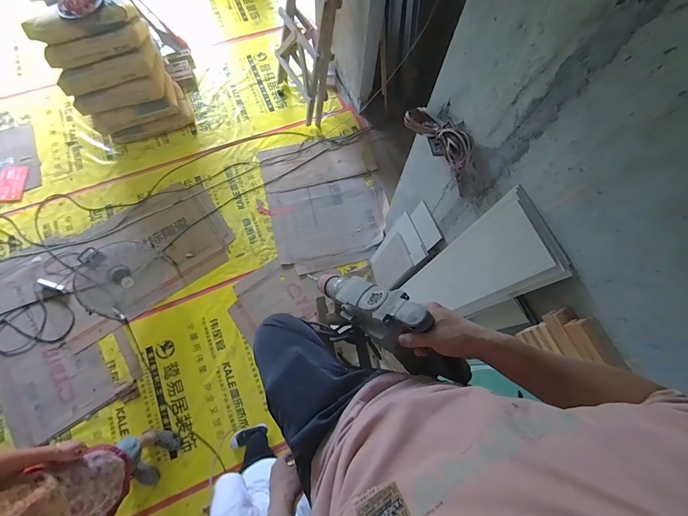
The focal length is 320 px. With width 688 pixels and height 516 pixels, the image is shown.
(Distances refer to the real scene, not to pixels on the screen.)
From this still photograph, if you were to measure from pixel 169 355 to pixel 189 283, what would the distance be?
0.488 m

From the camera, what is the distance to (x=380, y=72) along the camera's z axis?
7.547 feet

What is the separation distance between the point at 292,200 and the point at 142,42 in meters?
1.452

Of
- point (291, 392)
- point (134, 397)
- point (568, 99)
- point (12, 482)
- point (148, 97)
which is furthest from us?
point (148, 97)

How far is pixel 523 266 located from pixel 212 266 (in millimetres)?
1961

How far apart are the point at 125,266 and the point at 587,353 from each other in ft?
7.828

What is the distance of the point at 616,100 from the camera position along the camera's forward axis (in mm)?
649

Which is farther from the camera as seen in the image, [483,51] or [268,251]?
[268,251]

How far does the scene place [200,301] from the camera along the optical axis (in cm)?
219.0

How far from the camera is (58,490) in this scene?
3.781 ft

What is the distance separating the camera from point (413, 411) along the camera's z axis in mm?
374

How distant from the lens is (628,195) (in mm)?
713

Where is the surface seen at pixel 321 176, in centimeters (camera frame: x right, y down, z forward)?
(-18.2, -64.1, 249.7)

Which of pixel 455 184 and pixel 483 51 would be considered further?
pixel 455 184

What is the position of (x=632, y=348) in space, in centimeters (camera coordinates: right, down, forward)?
(74.8, 23.6, 82.7)

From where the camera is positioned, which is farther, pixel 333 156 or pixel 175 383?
pixel 333 156

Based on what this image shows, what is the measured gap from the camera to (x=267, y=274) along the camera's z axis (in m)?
2.253

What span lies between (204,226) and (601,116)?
2306 millimetres

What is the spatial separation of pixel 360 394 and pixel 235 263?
6.281 feet

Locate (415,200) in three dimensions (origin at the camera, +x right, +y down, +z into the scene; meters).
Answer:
(0.365, -0.292, 1.626)

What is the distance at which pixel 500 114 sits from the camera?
0.938m

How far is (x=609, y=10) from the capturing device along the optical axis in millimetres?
591

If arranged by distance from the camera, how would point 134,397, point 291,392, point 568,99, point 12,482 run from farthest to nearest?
1. point 134,397
2. point 12,482
3. point 568,99
4. point 291,392
